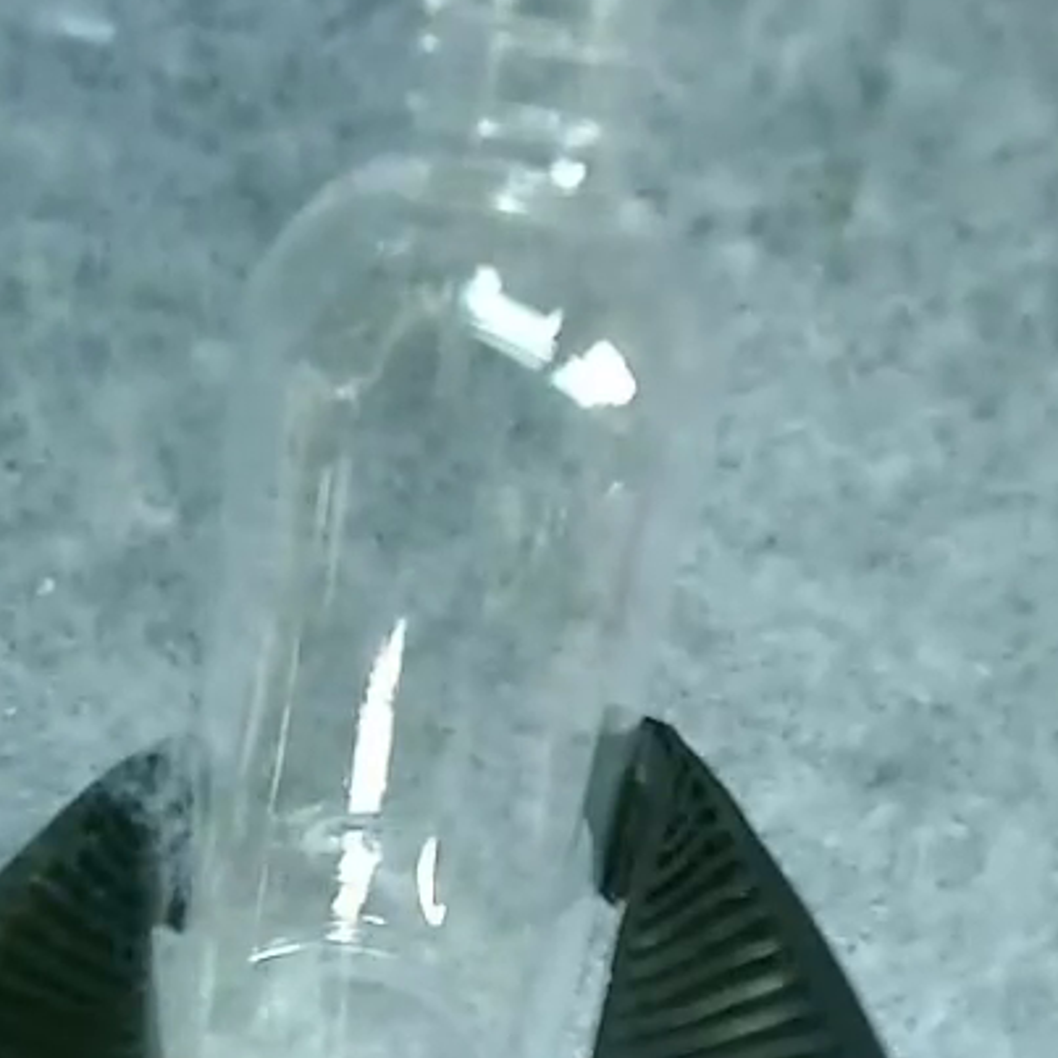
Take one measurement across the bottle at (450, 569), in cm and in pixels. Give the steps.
True size ≈ 4.8 cm
Edge pixels: (227, 541), (661, 597)
Size in the image = √((661 − 227)² + (597 − 541)²) = 438 px
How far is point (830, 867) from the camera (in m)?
0.15
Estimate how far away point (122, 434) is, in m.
0.13
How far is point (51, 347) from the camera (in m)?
0.12
